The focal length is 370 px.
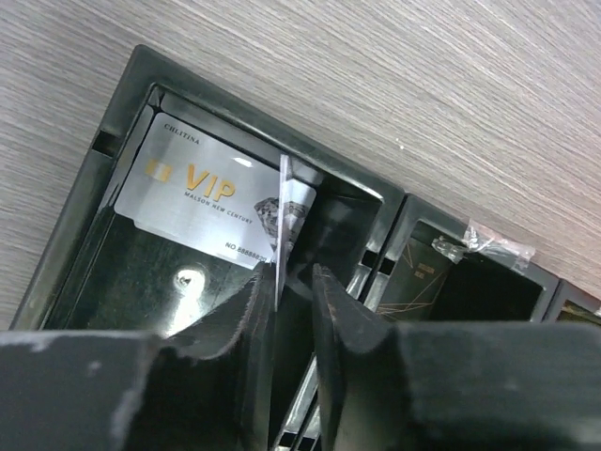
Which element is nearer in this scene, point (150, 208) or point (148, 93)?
point (148, 93)

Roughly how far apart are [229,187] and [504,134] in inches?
8.64

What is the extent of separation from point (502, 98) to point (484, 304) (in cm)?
15.9

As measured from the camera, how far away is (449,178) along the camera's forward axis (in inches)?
10.61

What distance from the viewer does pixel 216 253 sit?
0.205 m

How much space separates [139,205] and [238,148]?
58mm

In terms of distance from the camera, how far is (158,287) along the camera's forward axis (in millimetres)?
207

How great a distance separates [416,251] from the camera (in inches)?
10.03

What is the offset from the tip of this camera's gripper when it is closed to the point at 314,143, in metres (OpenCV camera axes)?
(0.009, -0.053, 0.005)

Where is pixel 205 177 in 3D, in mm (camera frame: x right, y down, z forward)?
(-51, -26, 194)

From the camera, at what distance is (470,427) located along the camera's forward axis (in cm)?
3.2

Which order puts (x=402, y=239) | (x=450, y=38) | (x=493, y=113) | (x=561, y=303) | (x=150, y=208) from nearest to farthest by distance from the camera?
(x=402, y=239) < (x=150, y=208) < (x=561, y=303) < (x=450, y=38) < (x=493, y=113)

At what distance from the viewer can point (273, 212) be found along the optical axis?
210mm

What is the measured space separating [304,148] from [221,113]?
0.119 ft

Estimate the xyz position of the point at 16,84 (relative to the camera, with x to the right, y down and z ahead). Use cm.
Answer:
(-13.5, -6.8, 17.3)

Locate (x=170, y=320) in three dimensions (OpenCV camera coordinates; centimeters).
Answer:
(-7.5, 5.4, 21.2)

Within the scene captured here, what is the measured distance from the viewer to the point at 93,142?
0.122 meters

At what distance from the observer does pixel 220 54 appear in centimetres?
20.2

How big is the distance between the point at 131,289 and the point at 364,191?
0.138 meters

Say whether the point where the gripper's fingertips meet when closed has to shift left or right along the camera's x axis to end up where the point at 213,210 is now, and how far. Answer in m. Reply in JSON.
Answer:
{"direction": "left", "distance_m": 0.044}

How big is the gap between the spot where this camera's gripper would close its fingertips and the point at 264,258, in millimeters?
67

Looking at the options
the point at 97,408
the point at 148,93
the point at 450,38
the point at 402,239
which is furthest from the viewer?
the point at 450,38

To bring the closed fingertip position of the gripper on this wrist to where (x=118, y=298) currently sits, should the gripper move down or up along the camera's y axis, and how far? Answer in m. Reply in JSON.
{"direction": "down", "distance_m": 0.021}

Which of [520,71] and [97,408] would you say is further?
[520,71]

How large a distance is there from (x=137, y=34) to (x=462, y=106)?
0.216 m

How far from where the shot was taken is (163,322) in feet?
0.691

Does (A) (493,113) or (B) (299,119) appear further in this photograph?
(A) (493,113)
